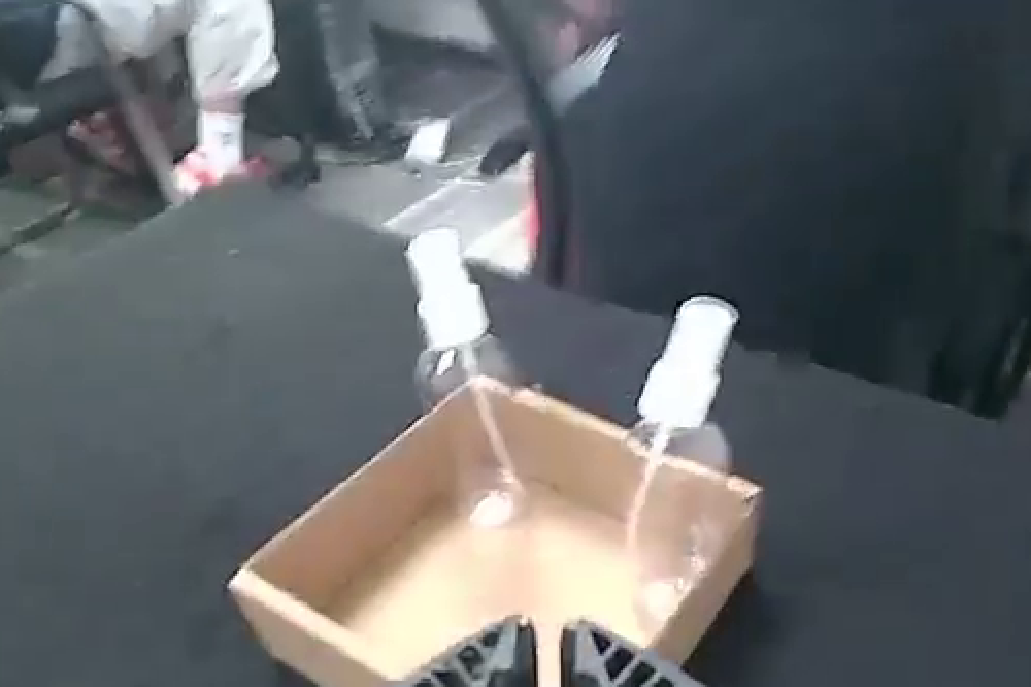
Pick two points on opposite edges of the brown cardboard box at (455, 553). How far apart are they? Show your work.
Actual span: about 16.1 cm
Edge pixels: (324, 497), (688, 653)
Span in the image = sqrt((688 - 324)^2 + (653 - 497)^2) = 396 px
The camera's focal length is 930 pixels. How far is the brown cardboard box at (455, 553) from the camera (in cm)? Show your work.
Depth = focal length * actual span / span in the image = 930 * 16.1 / 396 = 37.8 cm
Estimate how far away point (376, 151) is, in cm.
211.6
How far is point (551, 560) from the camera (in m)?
0.414
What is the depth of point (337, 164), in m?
2.086
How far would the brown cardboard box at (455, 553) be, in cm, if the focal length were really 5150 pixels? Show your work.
Depth = focal length * actual span / span in the image = 5150 * 16.1 / 396 = 209.4 cm
